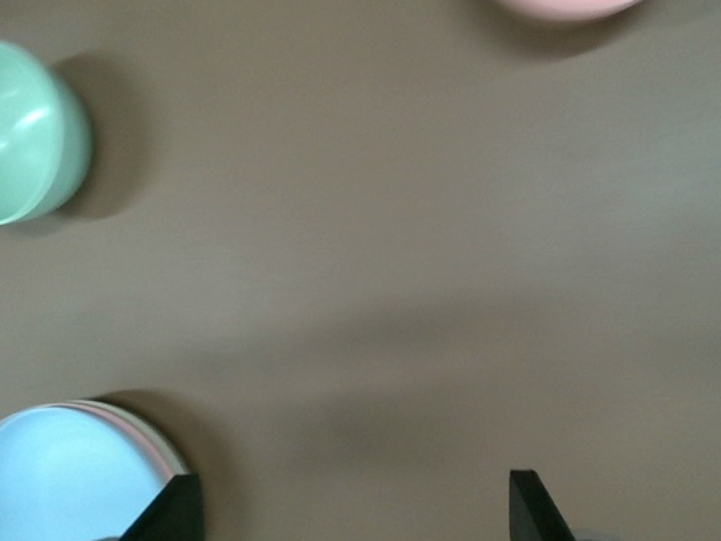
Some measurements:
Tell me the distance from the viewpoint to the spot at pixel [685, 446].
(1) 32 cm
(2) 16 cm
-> (1)
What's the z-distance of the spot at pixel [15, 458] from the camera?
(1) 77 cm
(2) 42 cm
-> (2)
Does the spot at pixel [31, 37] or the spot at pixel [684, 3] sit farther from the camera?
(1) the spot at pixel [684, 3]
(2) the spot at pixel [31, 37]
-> (2)
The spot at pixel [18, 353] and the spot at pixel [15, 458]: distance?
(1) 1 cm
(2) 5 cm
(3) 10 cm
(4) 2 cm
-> (3)
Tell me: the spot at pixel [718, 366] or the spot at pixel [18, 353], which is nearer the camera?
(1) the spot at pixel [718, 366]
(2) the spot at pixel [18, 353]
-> (1)
